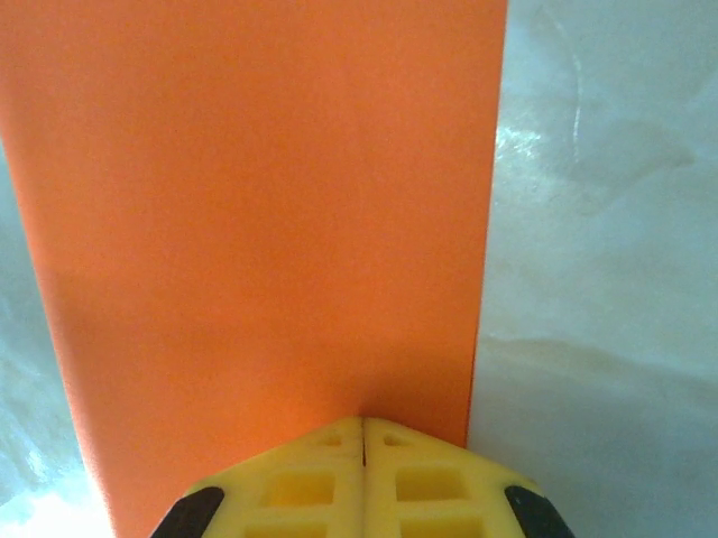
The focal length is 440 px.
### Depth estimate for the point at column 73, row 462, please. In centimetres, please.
about 16.7 centimetres

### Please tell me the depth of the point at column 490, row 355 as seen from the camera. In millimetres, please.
about 75 millimetres

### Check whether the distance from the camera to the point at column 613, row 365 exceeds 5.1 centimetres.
yes

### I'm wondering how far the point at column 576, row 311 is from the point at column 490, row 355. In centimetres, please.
about 1.6 centimetres

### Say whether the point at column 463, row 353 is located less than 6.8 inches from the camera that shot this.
yes

